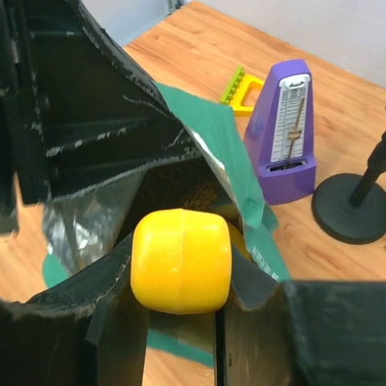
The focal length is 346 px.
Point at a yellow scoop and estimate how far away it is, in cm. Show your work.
Pixel: (181, 261)
Endpoints: (178, 314), (185, 209)
Span in pixels = sqrt((185 - 178)^2 + (314 - 209)^2) = 105 px
Physical span: about 2.5 cm
Distance from the camera = focal length * physical span / span in pixels = 346 * 2.5 / 105 = 8.2 cm
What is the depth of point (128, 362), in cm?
9.8
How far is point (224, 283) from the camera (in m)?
0.085
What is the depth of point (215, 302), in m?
0.081
